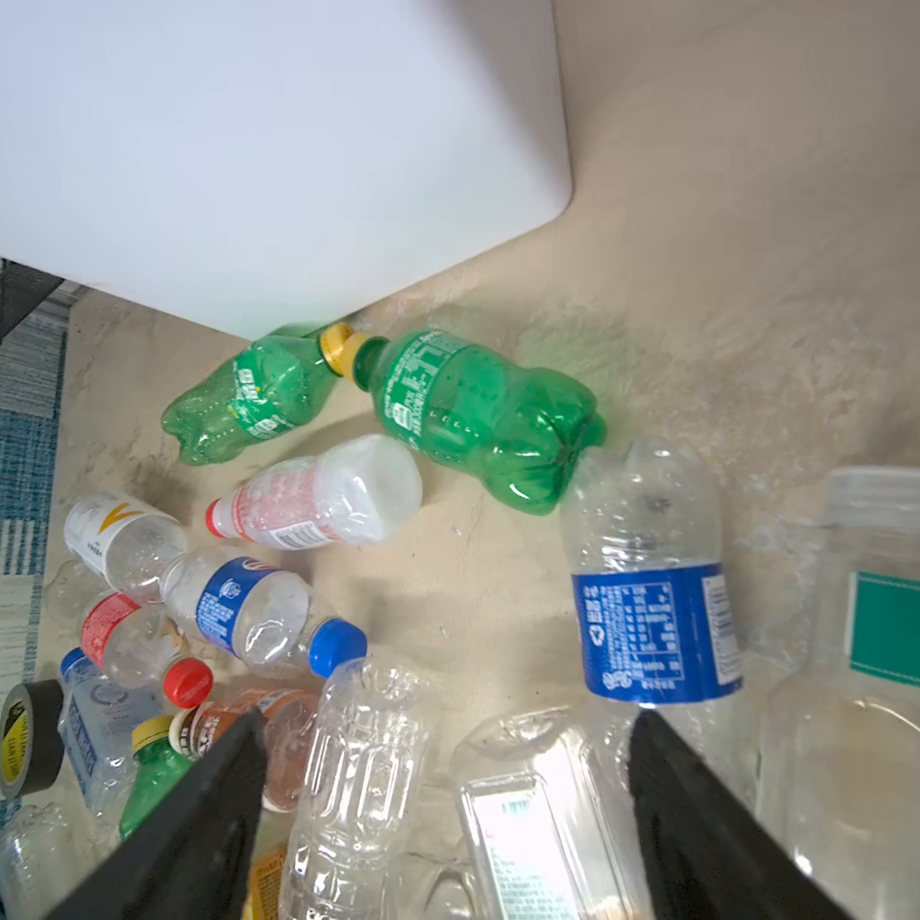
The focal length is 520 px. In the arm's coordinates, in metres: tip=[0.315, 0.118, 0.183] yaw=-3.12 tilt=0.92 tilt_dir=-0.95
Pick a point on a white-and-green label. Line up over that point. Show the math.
White-and-green label: pixel (252, 410)
Going straight down, the gripper lands at: (628, 676)
Gap right in the picture ≈ -0.239 m
Gap up in the picture ≈ 0.141 m
Picture right, in the arm's axes = (cos(yaw), sin(yaw)) = (cos(-3.12), sin(-3.12)) = (-1.000, -0.022)
Picture up, in the arm's axes = (-sin(yaw), cos(yaw)) = (0.022, -1.000)
Move = gap right × picture right + gap up × picture up = -0.239 × (-1.000, -0.022) + 0.141 × (0.022, -1.000) = (0.242, -0.136) m
Goal = tip + move = (0.315, 0.118) + (0.242, -0.136) = (0.557, -0.018) m
Distance to move = √(0.242² + (-0.136)²) = 0.278 m
Lined up to begin with (within 0.02 m)? 0.278 ≥ 0.02, so no
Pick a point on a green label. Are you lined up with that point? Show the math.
Green label: pixel (911, 621)
Going straight down, the gripper lands at: (628, 676)
Gap right in the picture ≈ 0.079 m
Gap up in the picture ≈ 0.018 m
Picture right, in the arm's axes = (cos(yaw), sin(yaw)) = (cos(-3.12), sin(-3.12)) = (-1.000, -0.022)
Picture up, in the arm's axes = (-sin(yaw), cos(yaw)) = (0.022, -1.000)
Move = gap right × picture right + gap up × picture up = 0.079 × (-1.000, -0.022) + 0.018 × (0.022, -1.000) = (-0.079, -0.020) m
Goal = tip + move = (0.315, 0.118) + (-0.079, -0.020) = (0.236, 0.098) m
Distance to move = √((-0.079)² + (-0.020)²) = 0.081 m
Lined up (within 0.02 m)? 0.081 ≥ 0.02, so no
